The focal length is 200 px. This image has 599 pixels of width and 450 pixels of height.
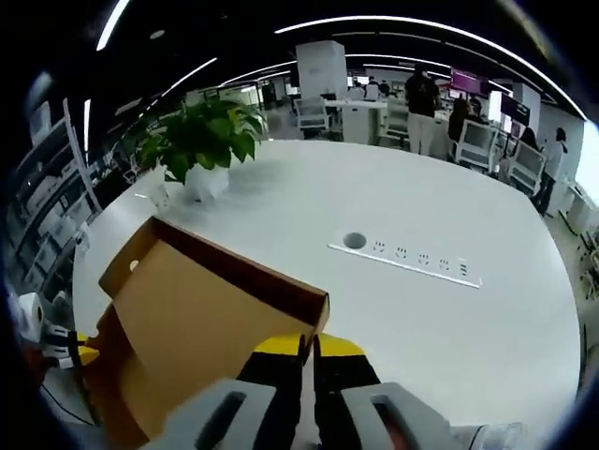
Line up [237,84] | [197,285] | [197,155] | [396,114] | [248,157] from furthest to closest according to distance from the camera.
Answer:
[237,84] > [396,114] > [248,157] > [197,155] > [197,285]

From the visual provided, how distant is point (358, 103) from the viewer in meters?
2.363

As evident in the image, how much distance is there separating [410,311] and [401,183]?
0.384m

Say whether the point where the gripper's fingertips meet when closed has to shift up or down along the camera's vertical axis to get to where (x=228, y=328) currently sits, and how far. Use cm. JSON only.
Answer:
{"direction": "down", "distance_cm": 2.5}

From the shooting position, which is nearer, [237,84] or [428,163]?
[428,163]

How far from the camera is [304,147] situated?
80.0cm

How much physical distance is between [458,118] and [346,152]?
191.7cm

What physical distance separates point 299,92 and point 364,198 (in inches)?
213.23

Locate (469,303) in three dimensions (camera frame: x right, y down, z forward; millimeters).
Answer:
(254, 98, 226)

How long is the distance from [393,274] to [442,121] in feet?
8.659

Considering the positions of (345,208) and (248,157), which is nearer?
(345,208)

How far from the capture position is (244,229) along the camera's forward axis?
412mm

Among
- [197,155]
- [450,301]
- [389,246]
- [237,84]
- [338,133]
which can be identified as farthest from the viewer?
[237,84]

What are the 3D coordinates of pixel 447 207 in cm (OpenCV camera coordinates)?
(34.8, -8.3, 40.1)

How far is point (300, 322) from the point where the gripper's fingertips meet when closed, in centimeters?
3.8

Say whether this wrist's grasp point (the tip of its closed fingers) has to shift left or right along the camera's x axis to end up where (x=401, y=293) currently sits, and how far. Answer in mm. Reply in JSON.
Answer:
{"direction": "right", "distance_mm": 127}

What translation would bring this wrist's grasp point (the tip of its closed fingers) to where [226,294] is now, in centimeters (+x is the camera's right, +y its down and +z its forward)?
(-9.5, -0.1, 5.7)

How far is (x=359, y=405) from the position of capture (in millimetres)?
46

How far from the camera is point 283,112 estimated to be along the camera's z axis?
13.556ft

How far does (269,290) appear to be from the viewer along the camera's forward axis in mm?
163

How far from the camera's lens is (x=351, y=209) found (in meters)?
0.424

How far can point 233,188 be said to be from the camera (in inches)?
22.36

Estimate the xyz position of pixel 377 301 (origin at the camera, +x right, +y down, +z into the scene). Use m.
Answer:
(0.098, 0.086, 0.261)

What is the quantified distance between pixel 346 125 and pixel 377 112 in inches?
22.40

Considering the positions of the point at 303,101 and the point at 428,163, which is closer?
the point at 428,163

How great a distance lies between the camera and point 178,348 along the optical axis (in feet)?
0.463

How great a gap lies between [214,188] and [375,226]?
0.457 m
